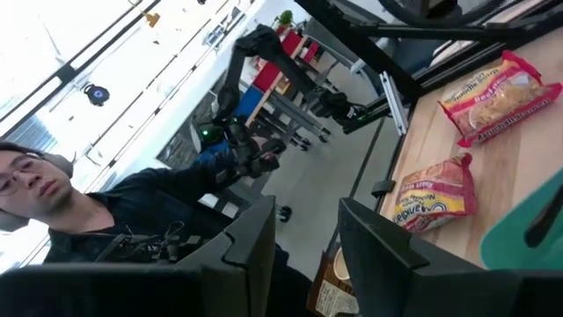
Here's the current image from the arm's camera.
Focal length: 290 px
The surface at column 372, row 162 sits 2396 mm from the camera.
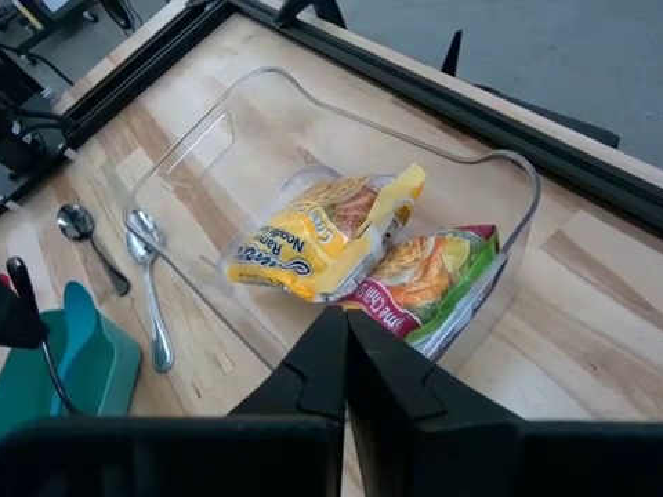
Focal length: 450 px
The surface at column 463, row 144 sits 383 mm from the camera.
